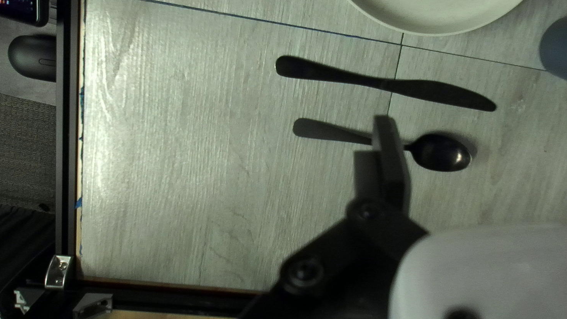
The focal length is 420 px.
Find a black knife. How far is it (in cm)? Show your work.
Position in the image: (299, 68)
Edges: (275, 64), (492, 101)
Size in the image = √((492 - 275)² + (101 - 64)²) = 220 px
True size ≈ 23.4 cm
Distance = focal length × true size / size in the image = 420 × 23.4 / 220 = 44.7 cm
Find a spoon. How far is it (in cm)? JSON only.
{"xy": [440, 153], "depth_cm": 45.7}
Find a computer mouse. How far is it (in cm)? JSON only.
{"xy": [32, 49], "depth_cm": 79.5}
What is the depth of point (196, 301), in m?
0.463
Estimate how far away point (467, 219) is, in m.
0.486
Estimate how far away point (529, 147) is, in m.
0.469
